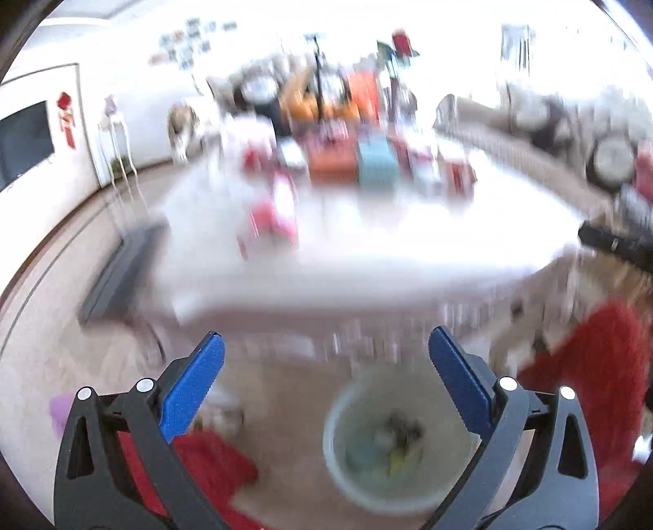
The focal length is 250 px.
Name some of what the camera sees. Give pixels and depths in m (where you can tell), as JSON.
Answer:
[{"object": "pale green mesh waste basket", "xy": [338, 480]}, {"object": "red rug", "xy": [588, 391]}, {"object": "large white table", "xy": [367, 261], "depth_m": 0.207}]

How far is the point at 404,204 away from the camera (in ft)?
0.967

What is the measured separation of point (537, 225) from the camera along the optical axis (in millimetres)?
263

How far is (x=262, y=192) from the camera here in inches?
13.15

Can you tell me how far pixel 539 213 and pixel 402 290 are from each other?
318mm

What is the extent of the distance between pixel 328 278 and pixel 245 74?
2296 millimetres

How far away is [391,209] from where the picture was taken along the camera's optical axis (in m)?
0.281

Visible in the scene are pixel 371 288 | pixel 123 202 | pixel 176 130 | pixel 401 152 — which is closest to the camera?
pixel 371 288

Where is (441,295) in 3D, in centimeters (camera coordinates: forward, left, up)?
(20.7, -10.4, -2.8)

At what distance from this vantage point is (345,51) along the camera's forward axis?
1.649 meters

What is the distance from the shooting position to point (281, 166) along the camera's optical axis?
41.1 centimetres

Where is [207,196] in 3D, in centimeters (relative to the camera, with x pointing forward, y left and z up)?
(33.9, 17.7, 10.3)

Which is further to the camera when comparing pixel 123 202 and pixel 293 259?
pixel 123 202

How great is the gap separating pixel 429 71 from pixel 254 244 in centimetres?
233.3

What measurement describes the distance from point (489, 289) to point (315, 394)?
1.640ft

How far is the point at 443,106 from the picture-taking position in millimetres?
1279

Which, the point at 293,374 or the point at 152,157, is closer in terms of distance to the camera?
the point at 293,374

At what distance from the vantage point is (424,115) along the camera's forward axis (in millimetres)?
1536
